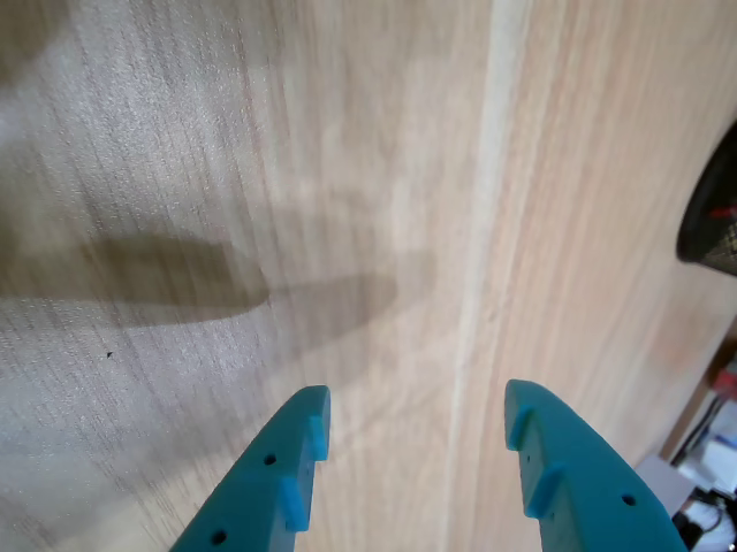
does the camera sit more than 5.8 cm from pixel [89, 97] yes
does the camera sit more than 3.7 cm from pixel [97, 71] yes
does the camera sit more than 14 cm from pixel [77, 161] no
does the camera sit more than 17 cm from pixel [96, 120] no
